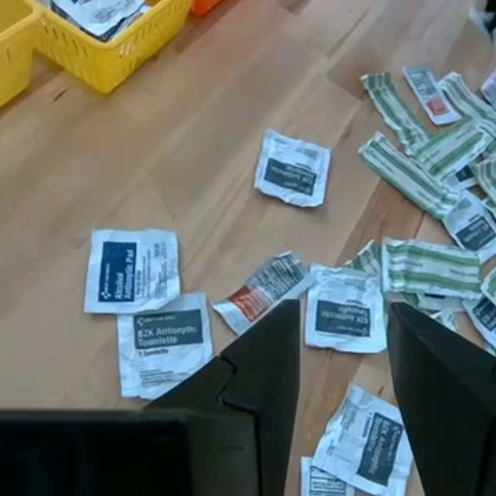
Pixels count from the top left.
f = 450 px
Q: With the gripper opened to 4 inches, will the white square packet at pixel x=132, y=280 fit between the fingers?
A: Yes.
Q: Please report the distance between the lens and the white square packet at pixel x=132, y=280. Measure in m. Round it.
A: ~0.26 meters.
